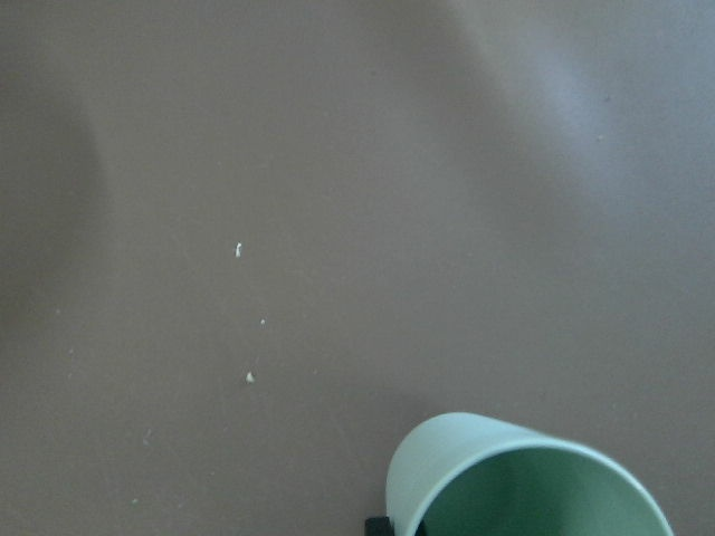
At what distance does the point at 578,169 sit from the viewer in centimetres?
26.5

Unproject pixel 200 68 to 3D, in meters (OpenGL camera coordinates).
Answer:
(-0.084, 0.108, -0.277)

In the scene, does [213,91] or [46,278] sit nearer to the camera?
[46,278]

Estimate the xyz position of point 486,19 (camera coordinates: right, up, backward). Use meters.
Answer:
(0.072, 0.140, -0.289)

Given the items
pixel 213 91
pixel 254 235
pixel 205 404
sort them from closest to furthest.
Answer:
pixel 205 404 < pixel 254 235 < pixel 213 91

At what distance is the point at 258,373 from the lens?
235 millimetres

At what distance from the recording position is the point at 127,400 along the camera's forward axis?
0.230m

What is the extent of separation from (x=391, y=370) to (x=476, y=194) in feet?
0.319

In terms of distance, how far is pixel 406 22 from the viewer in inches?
11.31

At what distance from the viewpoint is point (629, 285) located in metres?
0.249

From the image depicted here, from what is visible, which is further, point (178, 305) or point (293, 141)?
point (293, 141)

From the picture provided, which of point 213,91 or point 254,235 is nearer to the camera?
point 254,235

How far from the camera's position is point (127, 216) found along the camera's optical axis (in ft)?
0.833

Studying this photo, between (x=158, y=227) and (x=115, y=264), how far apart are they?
0.086ft

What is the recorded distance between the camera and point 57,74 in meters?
0.275

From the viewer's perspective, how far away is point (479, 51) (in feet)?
0.930

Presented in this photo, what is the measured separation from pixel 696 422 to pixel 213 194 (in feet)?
0.816

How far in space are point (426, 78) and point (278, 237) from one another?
0.117m

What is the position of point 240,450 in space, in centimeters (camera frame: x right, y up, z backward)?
(-5.1, -7.8, -22.6)

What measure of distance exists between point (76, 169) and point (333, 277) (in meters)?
0.141

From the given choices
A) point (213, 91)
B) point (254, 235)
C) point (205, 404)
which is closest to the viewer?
point (205, 404)

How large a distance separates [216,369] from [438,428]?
0.102 m

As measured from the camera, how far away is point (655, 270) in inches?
9.90
